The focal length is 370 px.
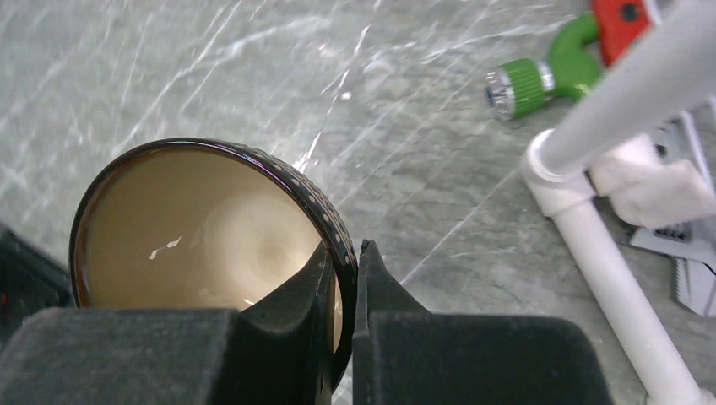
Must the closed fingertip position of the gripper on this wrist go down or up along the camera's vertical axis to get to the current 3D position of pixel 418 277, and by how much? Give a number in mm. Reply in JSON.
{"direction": "down", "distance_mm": 39}

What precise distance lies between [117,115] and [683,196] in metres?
0.462

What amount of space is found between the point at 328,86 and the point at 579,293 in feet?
0.813

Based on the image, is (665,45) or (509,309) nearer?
(665,45)

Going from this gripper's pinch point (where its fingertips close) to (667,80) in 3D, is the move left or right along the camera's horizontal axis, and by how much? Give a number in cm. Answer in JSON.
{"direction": "right", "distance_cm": 9.0}

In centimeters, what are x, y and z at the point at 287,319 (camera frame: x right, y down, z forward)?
(-1.5, 2.3, 7.1)

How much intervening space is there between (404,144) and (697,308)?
8.50 inches

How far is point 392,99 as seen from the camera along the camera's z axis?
11.67 inches

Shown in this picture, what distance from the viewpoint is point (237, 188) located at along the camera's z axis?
15.7cm

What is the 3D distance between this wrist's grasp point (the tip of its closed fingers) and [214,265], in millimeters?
70

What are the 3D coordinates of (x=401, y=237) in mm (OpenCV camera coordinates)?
(28, 28, 284)

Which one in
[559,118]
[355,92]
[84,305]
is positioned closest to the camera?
[84,305]

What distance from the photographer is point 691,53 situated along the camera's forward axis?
0.294 feet

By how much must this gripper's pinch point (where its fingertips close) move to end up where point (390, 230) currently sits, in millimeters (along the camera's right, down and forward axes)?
(26, 5, 137)

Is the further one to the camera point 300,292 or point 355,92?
point 355,92

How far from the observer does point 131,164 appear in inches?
4.99

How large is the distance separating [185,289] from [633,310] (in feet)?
0.819

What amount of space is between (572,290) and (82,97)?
488 millimetres

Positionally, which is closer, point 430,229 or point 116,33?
point 430,229

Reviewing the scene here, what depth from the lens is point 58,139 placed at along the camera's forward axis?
1.252 feet

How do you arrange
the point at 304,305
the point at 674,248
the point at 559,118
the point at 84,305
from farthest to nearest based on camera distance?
the point at 559,118 → the point at 674,248 → the point at 84,305 → the point at 304,305

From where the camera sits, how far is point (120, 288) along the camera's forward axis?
14.9cm

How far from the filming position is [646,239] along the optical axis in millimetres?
230

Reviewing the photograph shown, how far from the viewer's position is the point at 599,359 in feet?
0.796

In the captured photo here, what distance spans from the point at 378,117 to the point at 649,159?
0.601ft

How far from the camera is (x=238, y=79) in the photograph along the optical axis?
33.4cm

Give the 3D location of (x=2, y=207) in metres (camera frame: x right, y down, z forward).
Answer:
(-0.390, 0.008, 0.391)
